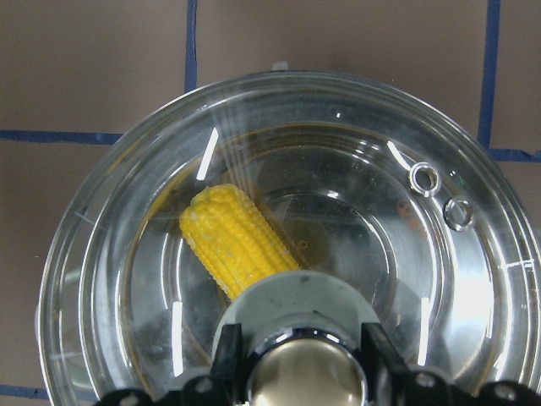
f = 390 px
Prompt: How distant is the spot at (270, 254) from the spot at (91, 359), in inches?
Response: ~4.5 inches

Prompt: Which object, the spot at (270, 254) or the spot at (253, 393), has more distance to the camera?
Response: the spot at (270, 254)

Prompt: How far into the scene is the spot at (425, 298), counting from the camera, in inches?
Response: ~10.0 inches

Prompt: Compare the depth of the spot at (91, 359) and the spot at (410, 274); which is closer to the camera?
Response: the spot at (91, 359)

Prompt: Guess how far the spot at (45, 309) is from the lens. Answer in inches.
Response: ~7.5 inches

